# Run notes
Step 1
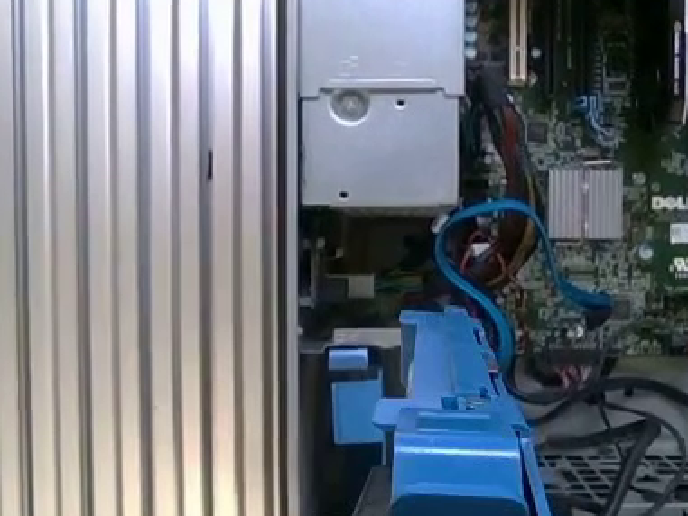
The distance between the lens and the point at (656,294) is 419 mm.
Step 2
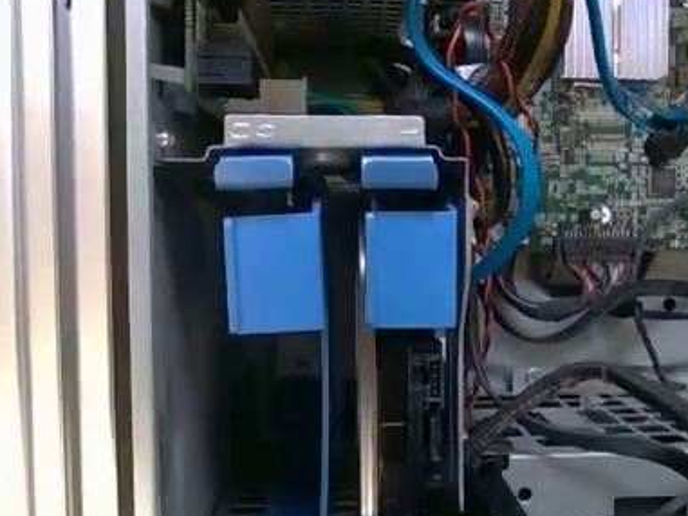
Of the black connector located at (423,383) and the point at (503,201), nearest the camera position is the black connector located at (423,383).
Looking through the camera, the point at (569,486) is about 218 mm away.
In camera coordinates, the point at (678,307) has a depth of 309 mm.
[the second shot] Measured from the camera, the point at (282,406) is 307 mm away.
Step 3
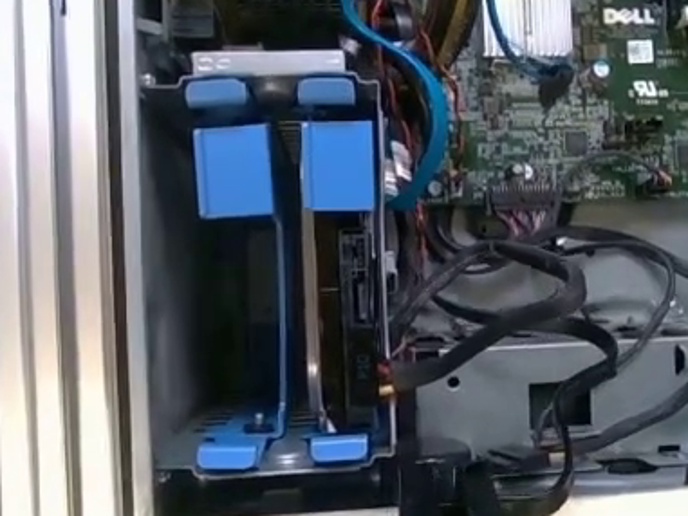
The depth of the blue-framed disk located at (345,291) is 213 mm.
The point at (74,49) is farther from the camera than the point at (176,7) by 139 mm.
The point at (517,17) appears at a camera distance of 344 mm.
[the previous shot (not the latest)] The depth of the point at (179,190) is 168 mm.
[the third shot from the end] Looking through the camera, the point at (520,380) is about 427 mm away.
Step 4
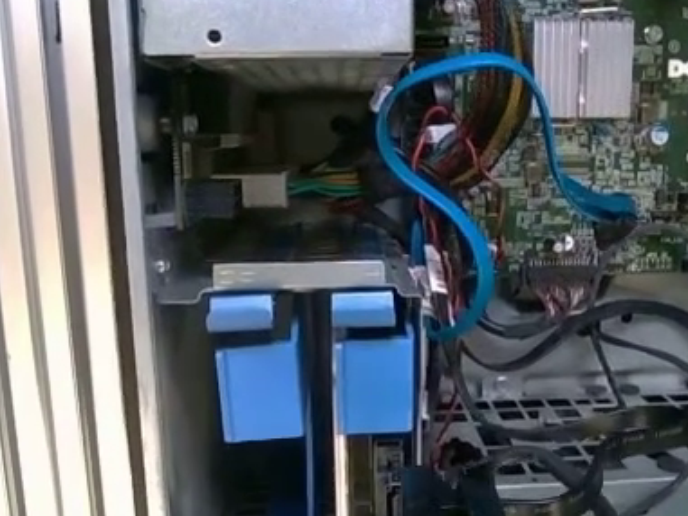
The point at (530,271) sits 320 mm from the camera.
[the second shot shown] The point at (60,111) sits 313 mm from the camera.
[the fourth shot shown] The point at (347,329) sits 190 mm from the camera.
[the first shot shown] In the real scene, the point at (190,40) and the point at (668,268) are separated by 326 mm, point to point.
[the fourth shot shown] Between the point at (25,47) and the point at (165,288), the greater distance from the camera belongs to the point at (25,47).
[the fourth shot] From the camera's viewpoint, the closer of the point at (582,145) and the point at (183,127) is the point at (183,127).
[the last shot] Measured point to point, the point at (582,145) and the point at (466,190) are 69 mm apart.
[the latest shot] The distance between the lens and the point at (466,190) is 284 mm.
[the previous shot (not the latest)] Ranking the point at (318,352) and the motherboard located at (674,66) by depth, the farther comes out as the motherboard located at (674,66).
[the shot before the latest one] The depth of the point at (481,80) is 349 mm.
